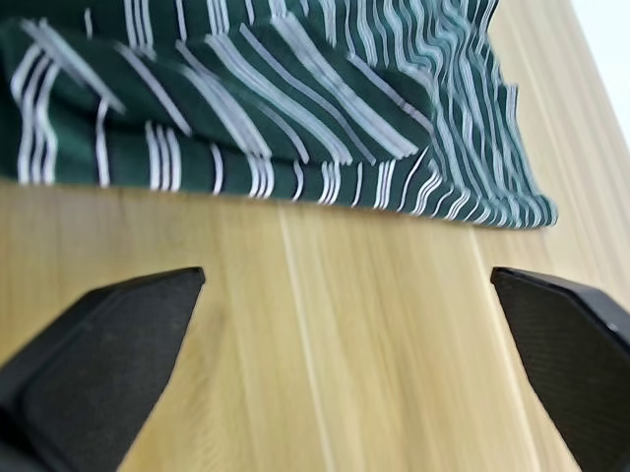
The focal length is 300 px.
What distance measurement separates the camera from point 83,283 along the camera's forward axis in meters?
0.11

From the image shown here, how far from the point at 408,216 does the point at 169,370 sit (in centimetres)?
17.6

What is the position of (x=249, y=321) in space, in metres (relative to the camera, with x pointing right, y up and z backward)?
(-0.034, -0.031, -0.138)

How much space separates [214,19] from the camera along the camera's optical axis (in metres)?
0.15

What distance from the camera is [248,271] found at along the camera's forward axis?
144 mm

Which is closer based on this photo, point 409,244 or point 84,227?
point 84,227

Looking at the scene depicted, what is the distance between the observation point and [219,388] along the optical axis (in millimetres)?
126

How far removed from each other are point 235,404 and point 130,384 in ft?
0.23

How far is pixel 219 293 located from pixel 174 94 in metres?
0.09

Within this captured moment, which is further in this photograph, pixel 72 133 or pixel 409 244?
pixel 409 244

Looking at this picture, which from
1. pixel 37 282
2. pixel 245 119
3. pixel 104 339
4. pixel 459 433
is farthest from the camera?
pixel 459 433

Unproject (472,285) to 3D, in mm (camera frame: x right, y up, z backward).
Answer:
(117, -24, -236)

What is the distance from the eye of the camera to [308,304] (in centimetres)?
15.6

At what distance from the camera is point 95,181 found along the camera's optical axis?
0.365 ft

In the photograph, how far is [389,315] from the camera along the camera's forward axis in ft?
0.61

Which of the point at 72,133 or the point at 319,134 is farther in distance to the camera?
the point at 319,134

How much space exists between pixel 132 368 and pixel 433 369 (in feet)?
0.58

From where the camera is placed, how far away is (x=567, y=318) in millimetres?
67

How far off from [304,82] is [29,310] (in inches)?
6.35

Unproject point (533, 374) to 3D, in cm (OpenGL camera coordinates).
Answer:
(5.7, -3.2, -8.1)

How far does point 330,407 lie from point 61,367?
0.12 metres

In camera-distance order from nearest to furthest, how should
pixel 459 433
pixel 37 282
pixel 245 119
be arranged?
pixel 37 282, pixel 245 119, pixel 459 433

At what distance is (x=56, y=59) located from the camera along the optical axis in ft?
0.33
